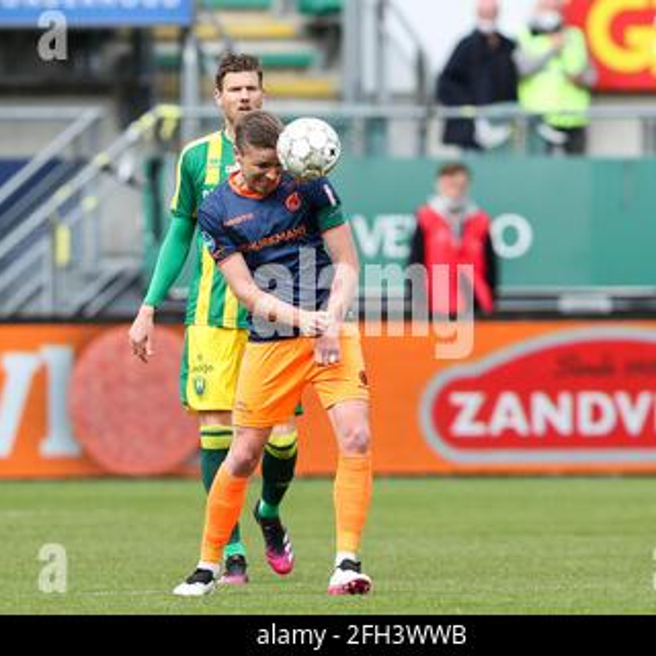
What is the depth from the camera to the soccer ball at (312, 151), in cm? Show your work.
Edges: (276, 147), (340, 147)
Real size across the line of sight ~ 26.2 cm
Apparent size = 340 - 276 = 64 px
Focal length ~ 2580 px
Distance = focal length * real size / apparent size = 2580 * 26.2 / 64 = 1056.2 cm
